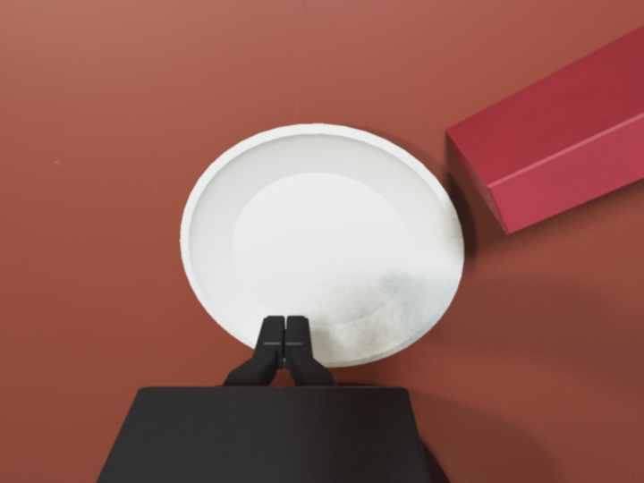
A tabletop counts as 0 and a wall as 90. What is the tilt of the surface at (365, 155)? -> 23°
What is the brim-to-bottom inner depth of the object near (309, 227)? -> 1 centimeter
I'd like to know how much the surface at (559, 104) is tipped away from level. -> 90°
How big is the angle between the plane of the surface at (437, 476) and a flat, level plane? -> 76°
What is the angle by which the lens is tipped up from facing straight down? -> 30°
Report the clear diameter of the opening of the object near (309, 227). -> 15 centimeters
